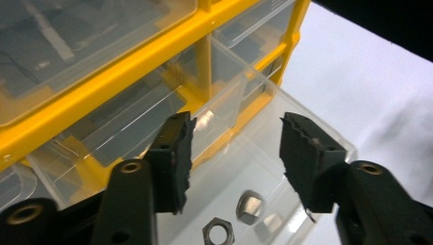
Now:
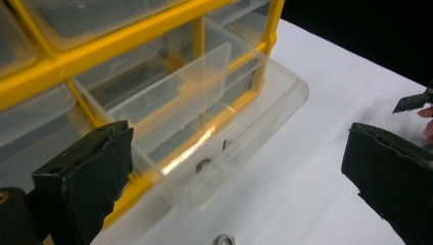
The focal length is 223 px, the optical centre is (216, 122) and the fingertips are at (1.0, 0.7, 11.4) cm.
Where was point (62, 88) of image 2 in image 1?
[12, 174]
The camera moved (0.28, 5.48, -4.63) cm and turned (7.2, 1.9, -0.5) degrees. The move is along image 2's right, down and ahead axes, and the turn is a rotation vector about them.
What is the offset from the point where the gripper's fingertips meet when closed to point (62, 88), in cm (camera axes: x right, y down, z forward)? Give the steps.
In image 1: (12, 174)
Lens distortion: small
Without the rotation = (12, 174) rotated by (-7.2, -1.9, 0.5) degrees = (-11, 205)
Parallax in y = 205 − 88 = 117 px
Pixels from centre = 205 − 122 = 83 px
Depth = (focal length × move down − pixels from centre × move ahead) ÷ parallax = (223 × 5.48 − 83 × (-4.63)) ÷ 117 = (1222.04 − (-384.29)) ÷ 117 = 1606.33 ÷ 117 = 13.7 cm
Right of the camera = (x − centre x) × depth ÷ focal length = (62 − 216) × 13.7 ÷ 223 = -9.5 cm
Down from the camera = (y − centre y) × depth ÷ focal length = (88 − 122) × 13.7 ÷ 223 = -2.1 cm
From the fingertips = (right, down, depth) − fingertips = (-9.5, -2.1, 13.7) − (1.0, 0.7, 11.4) = (-10.5, -2.8, 2.3) cm
Would closing now pinch that exact spot? no
